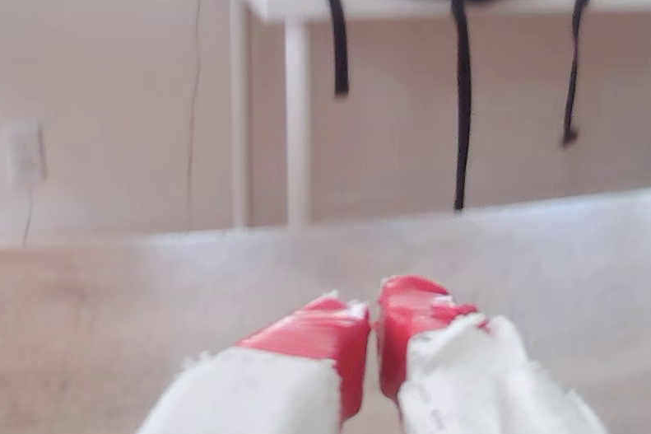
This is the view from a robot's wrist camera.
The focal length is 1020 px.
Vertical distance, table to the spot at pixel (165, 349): 0.0in
